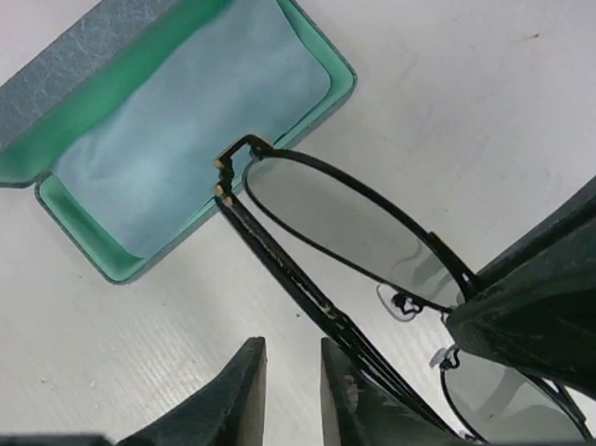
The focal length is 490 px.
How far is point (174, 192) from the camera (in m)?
0.243
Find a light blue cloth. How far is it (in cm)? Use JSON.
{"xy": [243, 76], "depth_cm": 24.4}
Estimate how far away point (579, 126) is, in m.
0.262
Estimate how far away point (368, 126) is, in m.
0.257
